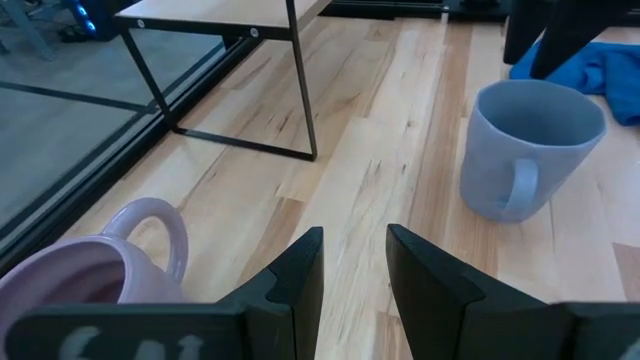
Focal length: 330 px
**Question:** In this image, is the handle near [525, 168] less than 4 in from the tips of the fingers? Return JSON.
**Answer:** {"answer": false}

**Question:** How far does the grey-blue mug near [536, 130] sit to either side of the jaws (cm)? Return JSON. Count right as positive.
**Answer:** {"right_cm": 17.7}

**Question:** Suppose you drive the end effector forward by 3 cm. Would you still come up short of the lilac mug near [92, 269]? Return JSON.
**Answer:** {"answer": true}

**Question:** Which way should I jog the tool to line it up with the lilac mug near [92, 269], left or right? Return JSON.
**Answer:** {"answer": "left"}

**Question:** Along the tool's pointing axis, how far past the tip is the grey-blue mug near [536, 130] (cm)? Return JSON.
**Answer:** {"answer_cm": 18.7}

